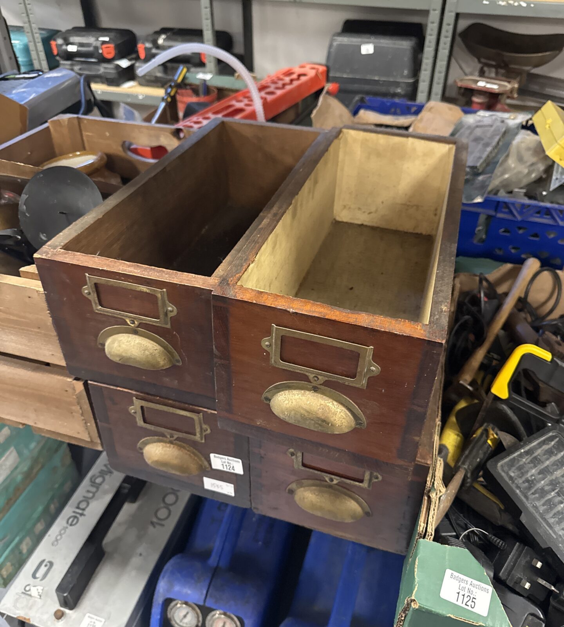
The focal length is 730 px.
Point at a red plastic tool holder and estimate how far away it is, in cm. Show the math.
Pixel: (269, 93)
Edge pixels: (179, 126), (326, 73)
Size in the image = √((326 - 179)² + (126 - 73)²) = 156 px
Physical size ≈ 37.3 cm
Distance = focal length × physical size / size in the image = 730 × 37.3 / 156 = 174.5 cm
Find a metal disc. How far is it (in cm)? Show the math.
Pixel: (55, 202)
Edge pixels: (22, 230), (87, 176)
Size in the image = √((87 - 22)² + (230 - 176)²) = 85 px
Physical size ≈ 13.2 cm
Distance = focal length × physical size / size in the image = 730 × 13.2 / 85 = 113.4 cm
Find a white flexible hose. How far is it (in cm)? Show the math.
Pixel: (212, 53)
Edge pixels: (165, 51), (257, 89)
Size in the image = √((257 - 165)² + (89 - 51)²) = 100 px
Physical size ≈ 20.3 cm
Distance = focal length × physical size / size in the image = 730 × 20.3 / 100 = 148.2 cm
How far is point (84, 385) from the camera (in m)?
1.078
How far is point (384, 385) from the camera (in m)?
0.878
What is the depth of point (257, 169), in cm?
136.4
